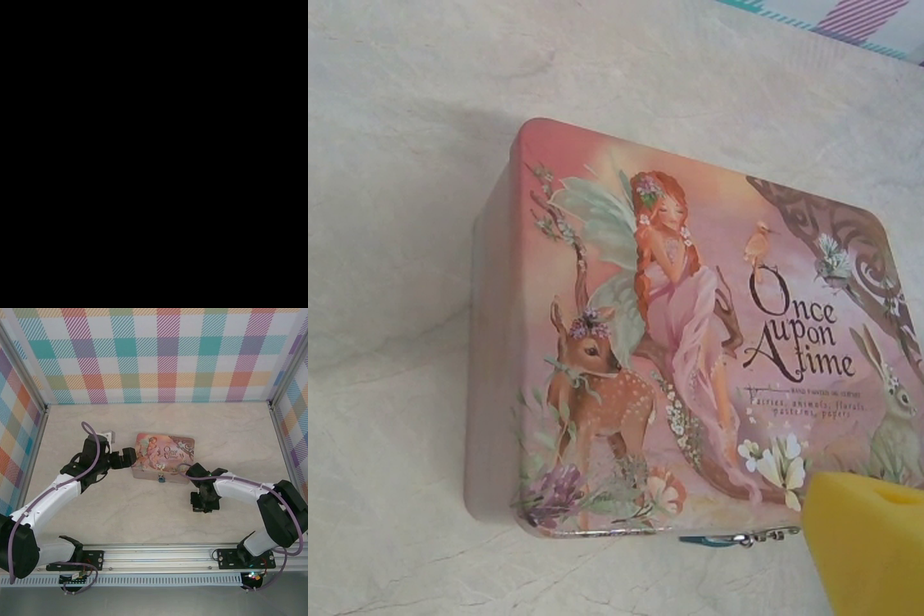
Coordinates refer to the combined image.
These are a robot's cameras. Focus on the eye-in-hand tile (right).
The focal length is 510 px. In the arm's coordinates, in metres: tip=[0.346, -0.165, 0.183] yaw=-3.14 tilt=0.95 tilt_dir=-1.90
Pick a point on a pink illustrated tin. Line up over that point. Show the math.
Pink illustrated tin: pixel (696, 334)
Spot straight below the gripper: (403, 521)
Error right in the picture ≈ 0.105 m
Error up in the picture ≈ 0.075 m
Picture right, in the arm's axes = (cos(yaw), sin(yaw)) = (cos(-3.14), sin(-3.14)) = (-1.000, -0.002)
Picture up, in the arm's axes = (-sin(yaw), cos(yaw)) = (0.002, -1.000)
Move = error right × picture right + error up × picture up = 0.105 × (-1.000, -0.002) + 0.075 × (0.002, -1.000) = (-0.105, -0.075) m
New position = tip + move = (0.346, -0.165) + (-0.105, -0.075) = (0.241, -0.240) m
Length of the move = √((-0.105)² + (-0.075)²) = 0.129 m
Lined up already (within 0.02 m)? 0.129 ≥ 0.02, so no
